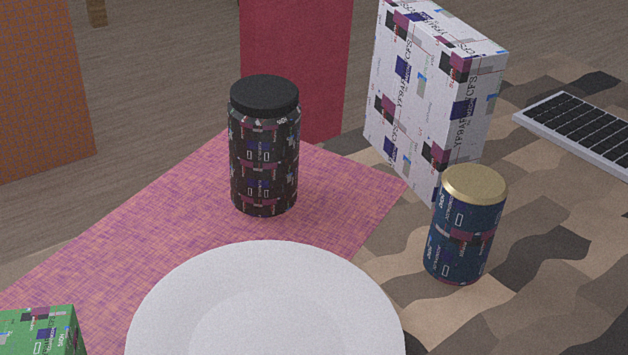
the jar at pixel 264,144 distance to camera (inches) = 26
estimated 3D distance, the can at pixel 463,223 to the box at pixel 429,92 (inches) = 7
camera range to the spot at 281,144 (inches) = 26
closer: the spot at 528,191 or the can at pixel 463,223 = can at pixel 463,223
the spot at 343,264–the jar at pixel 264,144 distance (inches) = 6
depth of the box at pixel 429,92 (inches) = 27
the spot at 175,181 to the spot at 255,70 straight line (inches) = 48
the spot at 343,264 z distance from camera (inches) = 25
